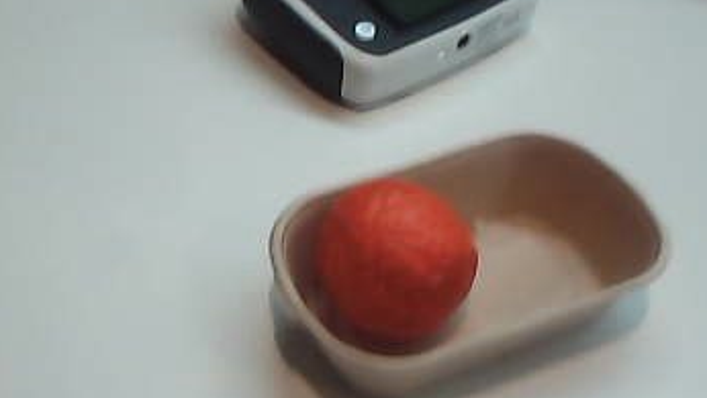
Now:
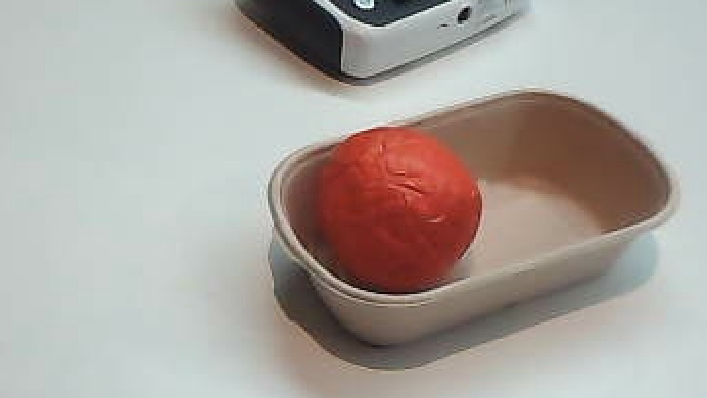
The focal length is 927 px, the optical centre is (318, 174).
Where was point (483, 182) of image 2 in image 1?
[479, 225]
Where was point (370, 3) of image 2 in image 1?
[371, 30]
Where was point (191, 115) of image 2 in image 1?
[193, 144]
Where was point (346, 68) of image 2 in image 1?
[346, 97]
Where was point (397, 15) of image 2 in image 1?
[397, 43]
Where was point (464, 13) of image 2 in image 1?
[464, 39]
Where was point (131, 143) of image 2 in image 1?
[134, 175]
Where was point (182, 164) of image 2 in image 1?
[185, 198]
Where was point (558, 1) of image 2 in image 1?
[559, 19]
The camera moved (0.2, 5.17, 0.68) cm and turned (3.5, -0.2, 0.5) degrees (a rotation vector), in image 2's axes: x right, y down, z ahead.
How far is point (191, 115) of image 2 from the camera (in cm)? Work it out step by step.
In image 1: (193, 144)
Lens distortion: small
Without the rotation = (193, 144) rotated by (-3.5, 0.2, -0.5) degrees = (196, 202)
Shift in y = 202 - 115 = 87 px
Pixels from centre = 202 - 174 = 28 px
Depth = (focal length × move down - pixels from centre × move ahead) / shift = (927 × 5.17 - 28 × 0.68) / 87 = (4792.59 - 19.04) / 87 = 4773.55 / 87 = 54.9 cm
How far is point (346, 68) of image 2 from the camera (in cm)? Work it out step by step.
In image 1: (346, 97)
Lens distortion: small
Without the rotation = (346, 97) rotated by (-3.5, 0.2, -0.5) degrees = (349, 154)
Shift in y = 154 - 68 = 86 px
Pixels from centre = 154 - 174 = -20 px
Depth = (focal length × move down - pixels from centre × move ahead) / shift = (927 × 5.17 - (-20) × 0.68) / 86 = (4792.59 - (-13.6)) / 86 = 4806.19 / 86 = 55.9 cm
